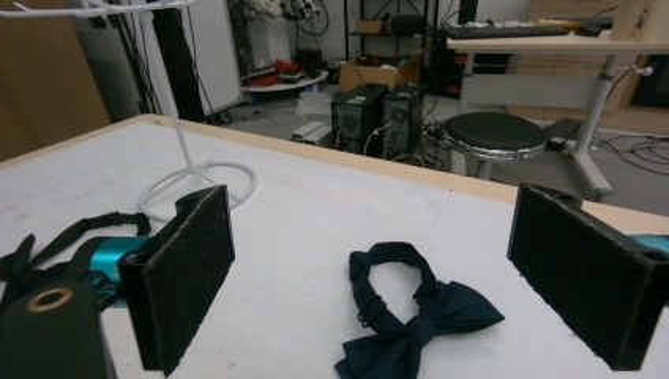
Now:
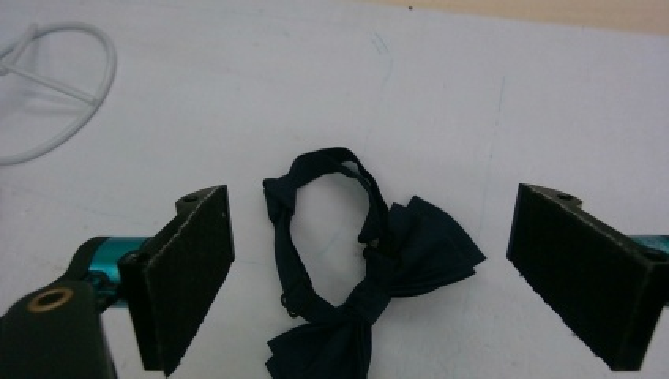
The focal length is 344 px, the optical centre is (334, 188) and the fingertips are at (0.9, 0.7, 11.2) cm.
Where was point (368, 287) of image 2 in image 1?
[421, 318]
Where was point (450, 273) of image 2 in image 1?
[479, 322]
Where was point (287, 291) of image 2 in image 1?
[363, 309]
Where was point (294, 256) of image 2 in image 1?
[370, 289]
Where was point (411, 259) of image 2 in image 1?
[451, 309]
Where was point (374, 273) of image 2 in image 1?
[426, 311]
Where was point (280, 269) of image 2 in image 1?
[357, 298]
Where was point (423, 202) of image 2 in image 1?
[459, 284]
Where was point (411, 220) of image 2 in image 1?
[450, 290]
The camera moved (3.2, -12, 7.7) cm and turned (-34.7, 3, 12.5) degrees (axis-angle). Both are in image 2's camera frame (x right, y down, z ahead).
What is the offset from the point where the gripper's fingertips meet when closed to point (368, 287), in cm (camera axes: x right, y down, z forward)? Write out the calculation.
Same point in image 1: (421, 318)
Lens distortion: small
Without the rotation = (421, 318) rotated by (34.7, -3, -12.5) degrees = (402, 84)
Parallax in y = 84 − 287 = -203 px
Pixels from centre = 84 − 188 = -104 px
Depth = (focal length × move down − pixels from centre × move ahead) ÷ parallax = (344 × (-12) − (-104) × 7.7) ÷ (-203) = (-4128 − (-800.8)) ÷ (-203) = -3327.2 ÷ (-203) = 16.4 cm
Right of the camera = (x − centre x) × depth ÷ focal length = (368 − 334) × 16.4 ÷ 344 = 1.6 cm
Down from the camera = (y − centre y) × depth ÷ focal length = (287 − 188) × 16.4 ÷ 344 = 4.7 cm
From the fingertips = (right, down, depth) − fingertips = (1.6, 4.7, 16.4) − (0.9, 0.7, 11.2) = (0.7, 4.0, 5.2) cm
Between the fingers? no
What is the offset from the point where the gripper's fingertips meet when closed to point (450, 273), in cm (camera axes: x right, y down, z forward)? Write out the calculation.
Same point in image 1: (479, 322)
Lens distortion: small
Without the rotation = (479, 322) rotated by (34.7, -3, -12.5) degrees = (457, 75)
Parallax in y = 75 − 273 = -198 px
Pixels from centre = 75 − 188 = -113 px
Depth = (focal length × move down − pixels from centre × move ahead) ÷ parallax = (344 × (-12) − (-113) × 7.7) ÷ (-198) = (-4128 − (-870.1)) ÷ (-198) = -3257.9 ÷ (-198) = 16.5 cm
Right of the camera = (x − centre x) × depth ÷ focal length = (450 − 334) × 16.5 ÷ 344 = 5.6 cm
Down from the camera = (y − centre y) × depth ÷ focal length = (273 − 188) × 16.5 ÷ 344 = 4.1 cm
From the fingertips = (right, down, depth) − fingertips = (5.6, 4.1, 16.5) − (0.9, 0.7, 11.2) = (4.7, 3.4, 5.3) cm
Between the fingers? no
